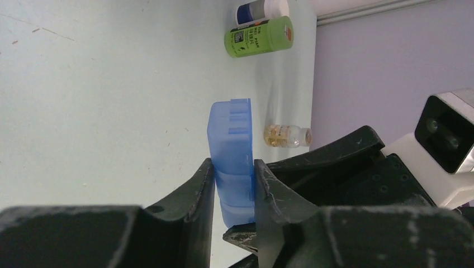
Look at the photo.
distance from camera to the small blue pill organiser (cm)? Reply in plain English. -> The depth is 11.7 cm.
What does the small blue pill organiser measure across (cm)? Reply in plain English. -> Probably around 2.0 cm.
